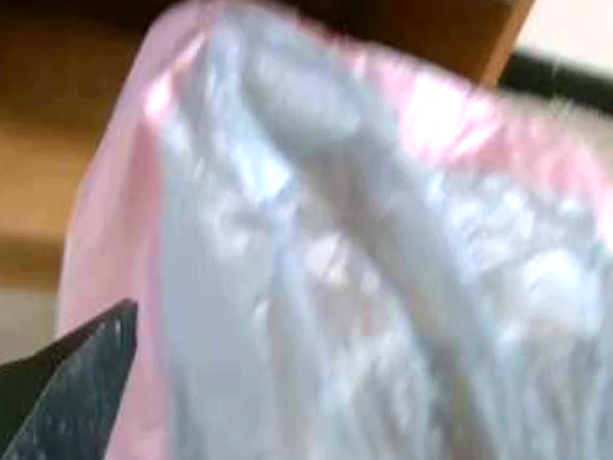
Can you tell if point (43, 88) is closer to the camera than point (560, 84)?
Yep.
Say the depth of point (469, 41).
421 mm.
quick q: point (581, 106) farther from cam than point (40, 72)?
Yep.
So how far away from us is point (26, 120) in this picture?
480 mm.
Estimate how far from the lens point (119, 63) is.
544 mm.
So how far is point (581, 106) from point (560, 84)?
59 mm.
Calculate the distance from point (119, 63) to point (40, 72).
65 mm.
